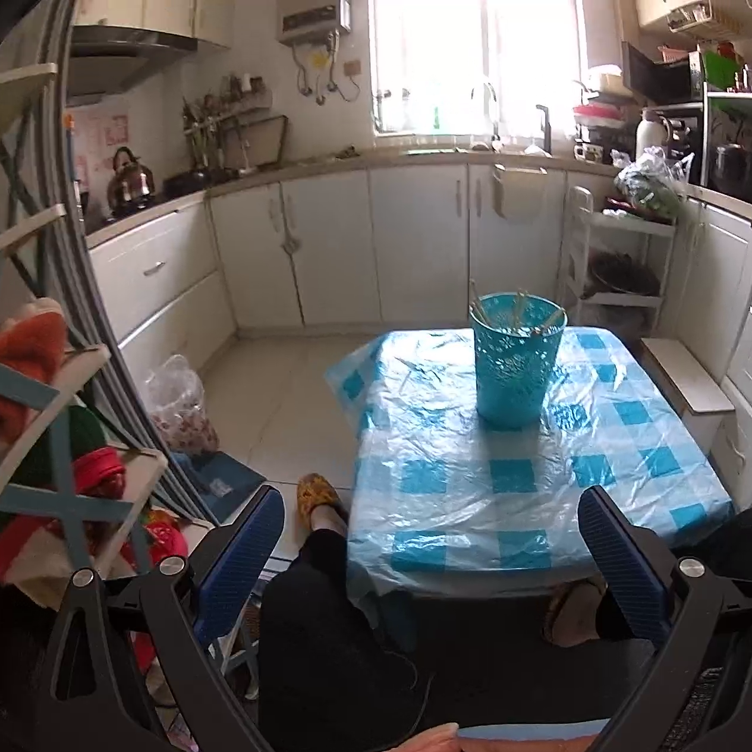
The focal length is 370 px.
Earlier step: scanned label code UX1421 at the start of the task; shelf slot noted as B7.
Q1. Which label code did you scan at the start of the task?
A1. Label code UX1421

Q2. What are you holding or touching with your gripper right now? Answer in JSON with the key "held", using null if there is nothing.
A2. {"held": null}

Q3. How far does the blue holder near (518,363) extend at its longest (centimeters)? Round it.
A3. roughly 20 centimetres

Q4. Let me know the depth of the blue holder near (518,363). (Unit: centimeters) Round it.
A4. roughly 44 centimetres

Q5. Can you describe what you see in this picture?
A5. A kitchen with white cabinets and a bright window, where a blue perforated container holding some sticks stands on a table covered with a blue and white checked plastic cloth.

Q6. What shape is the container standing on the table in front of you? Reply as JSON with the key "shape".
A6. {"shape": "round, tapering slightly towards the bottom"}

